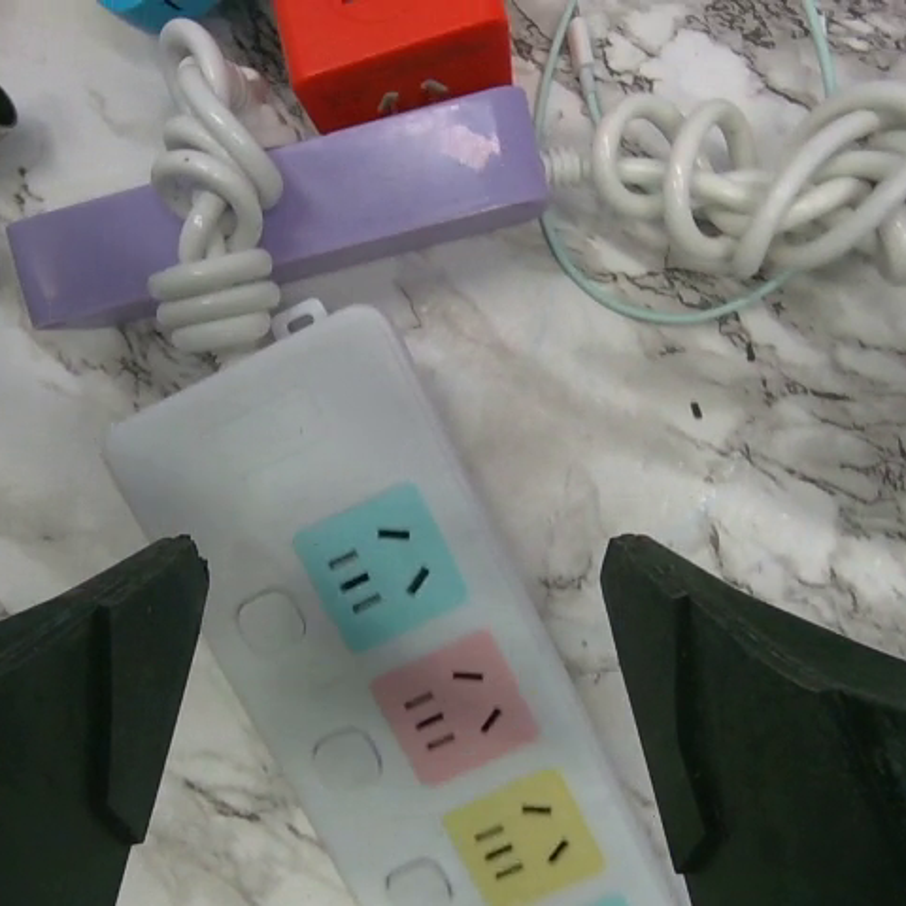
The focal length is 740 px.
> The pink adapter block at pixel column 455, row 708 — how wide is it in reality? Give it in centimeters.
Maybe 3.4cm.
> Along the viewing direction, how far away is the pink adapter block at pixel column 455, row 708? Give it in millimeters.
The pink adapter block at pixel column 455, row 708 sits about 190mm away.
